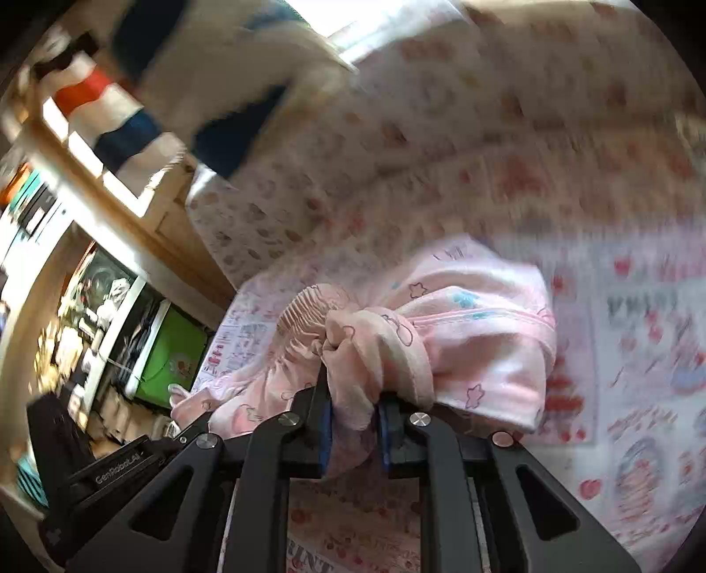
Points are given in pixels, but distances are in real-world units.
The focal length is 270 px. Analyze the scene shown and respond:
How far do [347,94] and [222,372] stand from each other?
1.053 ft

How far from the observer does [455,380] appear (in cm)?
9.0

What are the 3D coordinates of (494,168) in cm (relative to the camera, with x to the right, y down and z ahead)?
(12.2, -11.1, 19.0)

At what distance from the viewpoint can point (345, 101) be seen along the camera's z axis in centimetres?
21.2

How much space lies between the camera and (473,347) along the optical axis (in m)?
0.09

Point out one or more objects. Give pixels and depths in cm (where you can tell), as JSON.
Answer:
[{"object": "pants", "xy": [477, 334], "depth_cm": 8.9}, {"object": "waistband", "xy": [305, 308]}]

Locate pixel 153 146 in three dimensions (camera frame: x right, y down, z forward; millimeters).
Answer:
(-264, -201, 245)

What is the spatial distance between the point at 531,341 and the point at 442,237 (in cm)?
12.0

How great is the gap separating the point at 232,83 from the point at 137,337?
1.08 m

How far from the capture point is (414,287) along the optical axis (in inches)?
4.96

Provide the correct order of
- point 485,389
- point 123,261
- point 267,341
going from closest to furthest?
1. point 485,389
2. point 267,341
3. point 123,261

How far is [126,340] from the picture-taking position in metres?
0.79

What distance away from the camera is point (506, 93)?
154 millimetres

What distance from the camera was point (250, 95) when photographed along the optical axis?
13.8cm

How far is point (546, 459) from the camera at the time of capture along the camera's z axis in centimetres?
7.7

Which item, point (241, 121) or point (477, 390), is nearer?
point (477, 390)

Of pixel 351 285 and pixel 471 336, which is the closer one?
pixel 471 336

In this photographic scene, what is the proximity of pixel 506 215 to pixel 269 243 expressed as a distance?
382 mm
